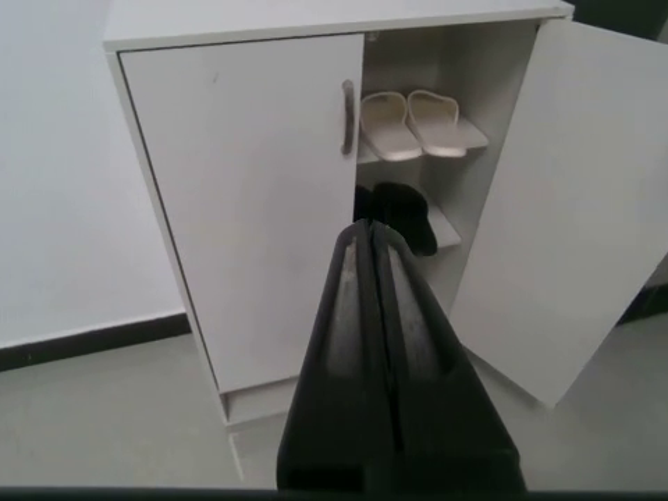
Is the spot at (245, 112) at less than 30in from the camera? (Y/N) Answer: Y
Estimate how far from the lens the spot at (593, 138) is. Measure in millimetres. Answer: About 516mm
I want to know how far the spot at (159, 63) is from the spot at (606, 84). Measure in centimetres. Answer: About 44.6cm
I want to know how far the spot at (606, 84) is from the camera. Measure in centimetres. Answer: About 48.1cm
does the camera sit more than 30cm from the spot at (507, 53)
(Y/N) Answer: Y
